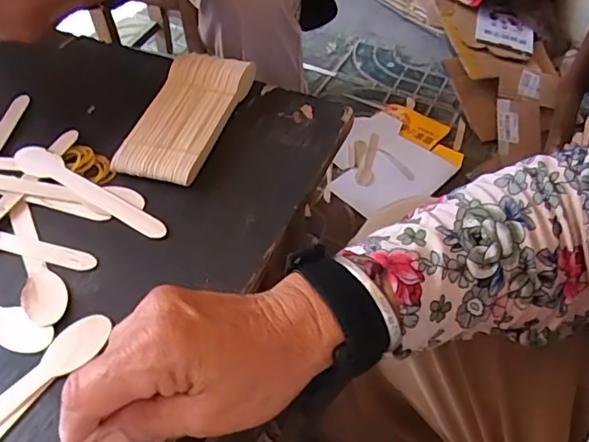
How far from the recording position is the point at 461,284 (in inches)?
10.95

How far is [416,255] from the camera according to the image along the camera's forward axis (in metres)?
0.273

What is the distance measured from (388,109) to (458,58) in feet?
0.639

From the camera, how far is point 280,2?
0.610 meters

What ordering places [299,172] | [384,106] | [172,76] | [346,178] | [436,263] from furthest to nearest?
[384,106] → [346,178] → [172,76] → [299,172] → [436,263]

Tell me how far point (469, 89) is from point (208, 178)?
87.3cm

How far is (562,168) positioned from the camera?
0.306m

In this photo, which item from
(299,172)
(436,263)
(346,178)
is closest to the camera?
(436,263)

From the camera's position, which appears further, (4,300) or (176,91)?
(176,91)

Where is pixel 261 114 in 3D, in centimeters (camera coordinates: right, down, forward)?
(-3.1, -10.1, 48.9)

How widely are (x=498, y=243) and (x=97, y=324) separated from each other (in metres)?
0.252

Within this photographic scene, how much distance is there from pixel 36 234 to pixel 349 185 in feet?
2.272

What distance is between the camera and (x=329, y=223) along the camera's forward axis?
944mm

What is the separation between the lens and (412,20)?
1333mm

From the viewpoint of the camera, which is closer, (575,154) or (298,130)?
(575,154)

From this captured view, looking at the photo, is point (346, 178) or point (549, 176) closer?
point (549, 176)

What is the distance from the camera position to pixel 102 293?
35.6 cm

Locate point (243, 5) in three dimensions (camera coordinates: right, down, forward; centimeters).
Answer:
(-5.9, -24.7, 59.4)

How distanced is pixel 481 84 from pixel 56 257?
100.6cm

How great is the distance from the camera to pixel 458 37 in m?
1.203

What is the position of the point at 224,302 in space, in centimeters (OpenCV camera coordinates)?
(-3.3, 3.9, 24.7)

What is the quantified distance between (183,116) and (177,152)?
45mm

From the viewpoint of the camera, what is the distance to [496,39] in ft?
3.985
